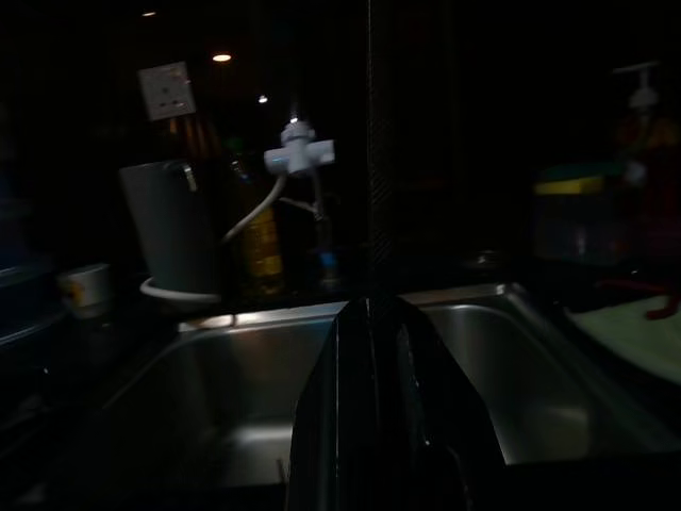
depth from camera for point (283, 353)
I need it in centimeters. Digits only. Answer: 66
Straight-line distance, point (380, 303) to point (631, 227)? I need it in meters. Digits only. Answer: 0.63
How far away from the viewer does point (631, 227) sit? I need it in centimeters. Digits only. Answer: 58
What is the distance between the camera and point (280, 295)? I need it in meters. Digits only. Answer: 0.70
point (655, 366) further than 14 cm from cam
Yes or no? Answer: Yes
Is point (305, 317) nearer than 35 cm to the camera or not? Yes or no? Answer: No
